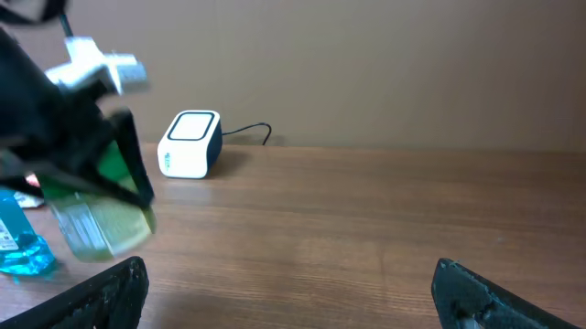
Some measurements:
The point at [184, 15] — depth, in cm? Return JSON. -> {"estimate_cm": 56.2}
The point at [72, 101] — depth, in cm? Return JSON. -> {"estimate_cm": 18.6}
The point at [499, 249] — depth, in cm? Return JSON. -> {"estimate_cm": 35.2}
The point at [160, 230] — depth, in cm? Return JSON. -> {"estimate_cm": 39.6}
The point at [359, 91] — depth, in cm? Return JSON. -> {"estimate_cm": 58.9}
The point at [168, 58] — depth, in cm? Return JSON. -> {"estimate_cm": 60.3}
